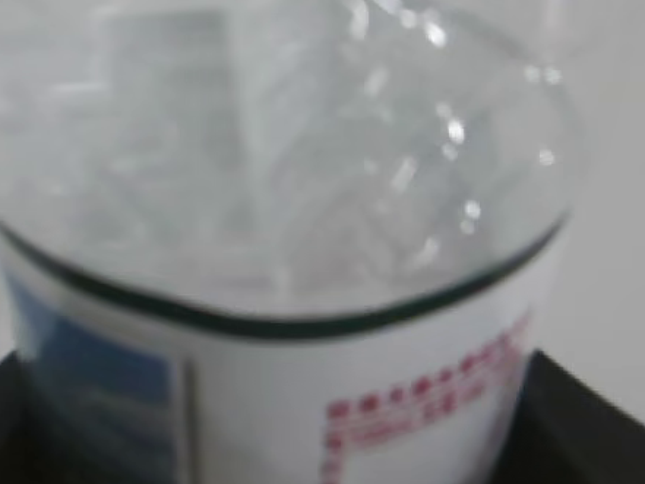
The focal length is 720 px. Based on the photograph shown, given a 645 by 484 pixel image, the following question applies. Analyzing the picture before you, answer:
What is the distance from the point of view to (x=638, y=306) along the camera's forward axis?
31.7cm

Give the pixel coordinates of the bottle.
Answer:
[272,142]

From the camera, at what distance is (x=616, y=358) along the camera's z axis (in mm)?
316

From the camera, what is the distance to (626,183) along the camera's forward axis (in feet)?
1.069

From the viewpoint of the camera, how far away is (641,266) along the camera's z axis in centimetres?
32.0

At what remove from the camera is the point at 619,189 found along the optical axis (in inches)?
12.82

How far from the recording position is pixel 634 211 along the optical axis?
1.064 feet

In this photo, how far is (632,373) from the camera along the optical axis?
12.35 inches
